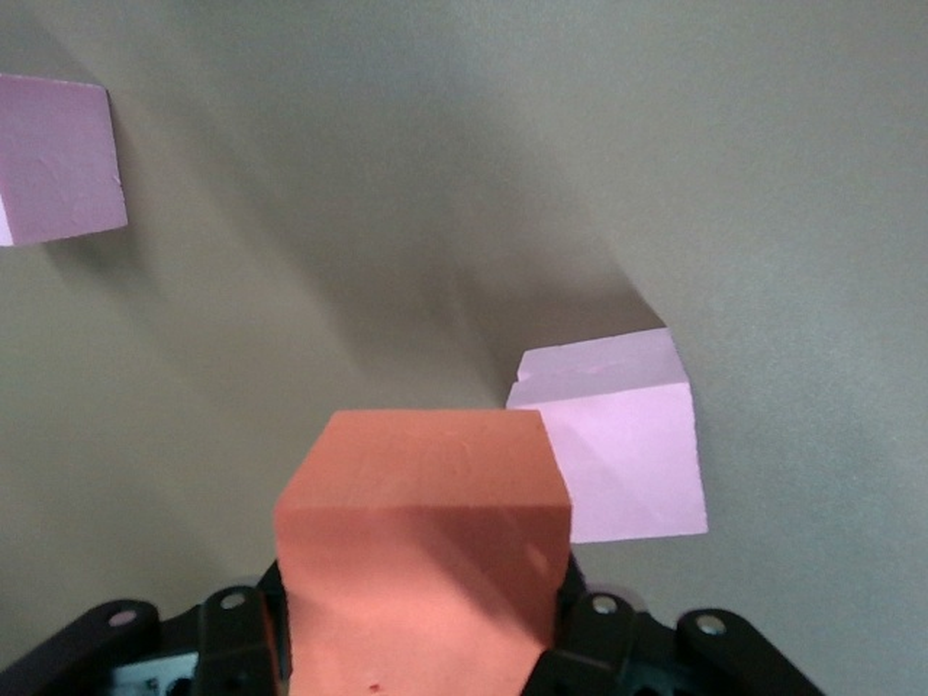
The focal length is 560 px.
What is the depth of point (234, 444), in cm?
30.8
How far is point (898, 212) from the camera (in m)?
0.202
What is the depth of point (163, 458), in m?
0.324
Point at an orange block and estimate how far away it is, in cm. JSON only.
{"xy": [424, 521], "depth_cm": 11.5}
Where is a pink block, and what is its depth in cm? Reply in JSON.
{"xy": [60, 174], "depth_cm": 23.9}
